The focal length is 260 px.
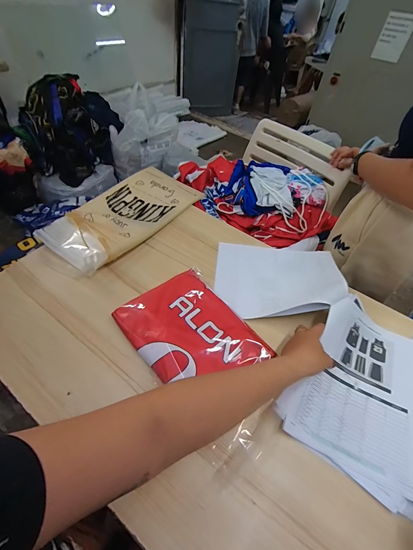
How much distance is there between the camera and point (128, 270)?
61.6 cm

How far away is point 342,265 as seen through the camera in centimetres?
73.8

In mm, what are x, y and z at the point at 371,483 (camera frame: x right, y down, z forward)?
(245, 310, 388)

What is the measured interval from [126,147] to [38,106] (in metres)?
0.502

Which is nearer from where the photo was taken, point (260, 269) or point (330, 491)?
point (330, 491)

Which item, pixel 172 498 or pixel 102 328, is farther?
pixel 102 328

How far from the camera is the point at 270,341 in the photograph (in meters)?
0.521

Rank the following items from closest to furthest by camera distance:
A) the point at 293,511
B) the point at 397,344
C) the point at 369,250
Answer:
the point at 293,511 → the point at 397,344 → the point at 369,250

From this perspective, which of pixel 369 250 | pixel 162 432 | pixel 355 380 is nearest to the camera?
pixel 162 432

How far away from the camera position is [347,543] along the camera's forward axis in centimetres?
34.7

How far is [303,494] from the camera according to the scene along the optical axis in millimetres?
377

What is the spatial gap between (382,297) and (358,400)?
0.344 meters

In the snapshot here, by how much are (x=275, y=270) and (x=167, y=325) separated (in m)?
0.293

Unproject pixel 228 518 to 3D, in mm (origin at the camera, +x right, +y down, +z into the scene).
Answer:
(31, 338, 362)

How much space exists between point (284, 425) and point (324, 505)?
0.107 meters

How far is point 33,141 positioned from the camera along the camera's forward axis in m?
1.475

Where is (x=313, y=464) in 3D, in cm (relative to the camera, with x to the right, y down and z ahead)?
(16.2, 28.8, 39.6)

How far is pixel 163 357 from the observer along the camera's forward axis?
472mm

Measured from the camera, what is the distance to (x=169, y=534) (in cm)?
34.7

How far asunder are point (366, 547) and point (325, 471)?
8.7 cm

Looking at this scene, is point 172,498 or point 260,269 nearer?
point 172,498

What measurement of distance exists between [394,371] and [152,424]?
0.470m

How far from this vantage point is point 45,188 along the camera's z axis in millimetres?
1573
